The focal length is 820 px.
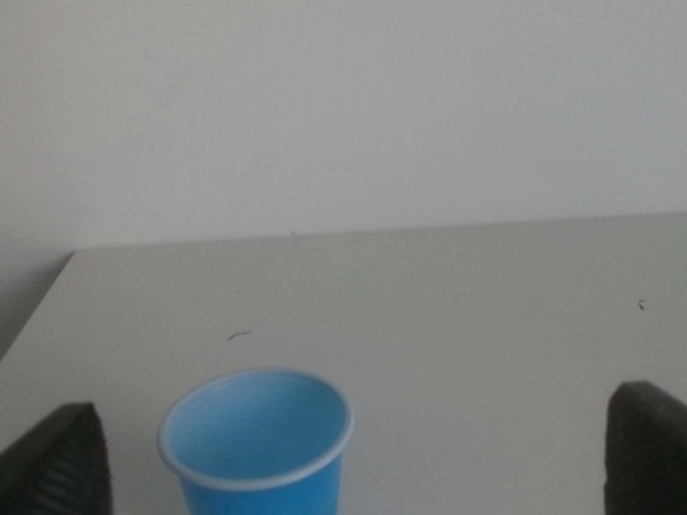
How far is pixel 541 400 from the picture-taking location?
1.483 feet

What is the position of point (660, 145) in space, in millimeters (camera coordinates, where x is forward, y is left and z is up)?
(638, -246, 87)

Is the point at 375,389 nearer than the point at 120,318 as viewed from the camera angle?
Yes

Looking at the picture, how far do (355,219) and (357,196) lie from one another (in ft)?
0.067

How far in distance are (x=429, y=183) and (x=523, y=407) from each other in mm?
250

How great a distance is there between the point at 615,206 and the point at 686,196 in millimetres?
56

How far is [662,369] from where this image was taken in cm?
47.4

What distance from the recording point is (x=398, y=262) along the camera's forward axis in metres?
0.622

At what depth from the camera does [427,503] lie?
1.256ft

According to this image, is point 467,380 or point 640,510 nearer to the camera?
point 640,510

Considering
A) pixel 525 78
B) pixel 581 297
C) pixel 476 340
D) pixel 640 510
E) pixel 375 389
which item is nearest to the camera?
pixel 640 510

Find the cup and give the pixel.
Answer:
(257, 463)

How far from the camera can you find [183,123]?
62.6cm

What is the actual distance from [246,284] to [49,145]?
0.627ft

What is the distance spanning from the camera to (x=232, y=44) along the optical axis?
59.9 cm

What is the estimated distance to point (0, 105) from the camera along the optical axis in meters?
0.617

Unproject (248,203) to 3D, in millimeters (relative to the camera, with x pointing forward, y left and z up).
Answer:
(656, 76, 44)

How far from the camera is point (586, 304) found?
0.545m
